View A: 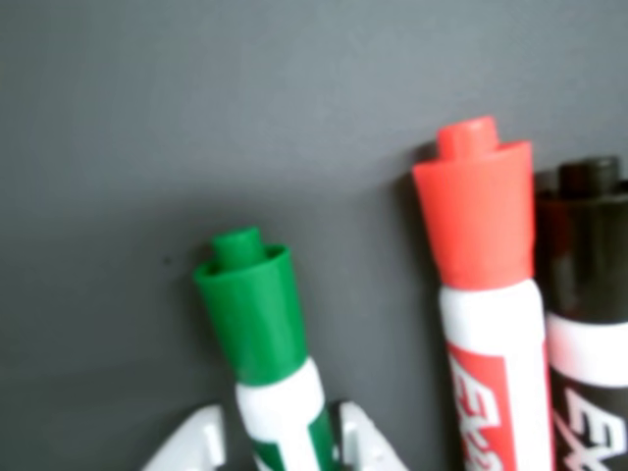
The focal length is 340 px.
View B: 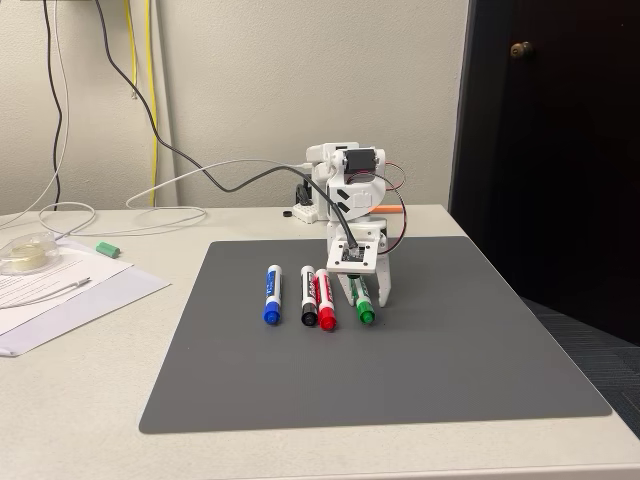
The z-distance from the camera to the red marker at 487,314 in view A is 6.3 centimetres.
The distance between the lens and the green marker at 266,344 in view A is 6.2 centimetres.
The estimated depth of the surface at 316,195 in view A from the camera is 7.1 centimetres.
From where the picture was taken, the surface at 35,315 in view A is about 8.0 centimetres away.
